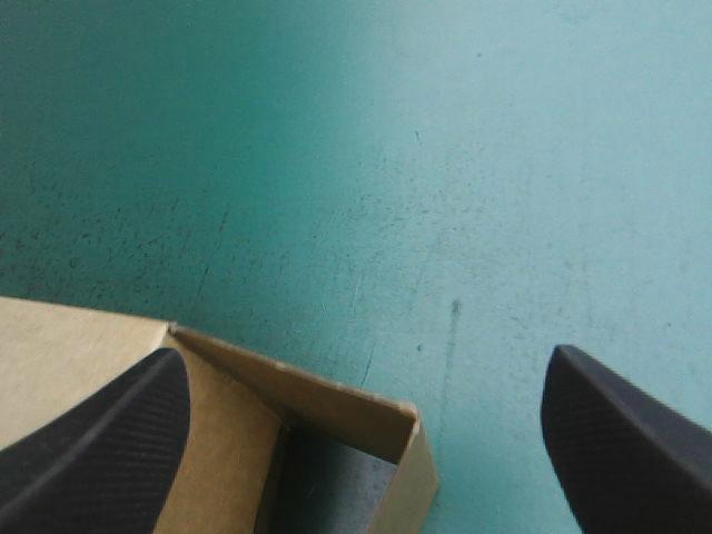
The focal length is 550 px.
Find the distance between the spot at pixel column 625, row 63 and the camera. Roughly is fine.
17 in
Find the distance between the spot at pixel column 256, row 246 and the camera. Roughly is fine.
17 in
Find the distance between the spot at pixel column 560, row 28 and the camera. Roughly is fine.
18 in
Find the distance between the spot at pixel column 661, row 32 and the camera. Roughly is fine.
17 in
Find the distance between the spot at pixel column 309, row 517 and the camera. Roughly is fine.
14 in
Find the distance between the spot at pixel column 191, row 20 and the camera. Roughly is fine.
21 in
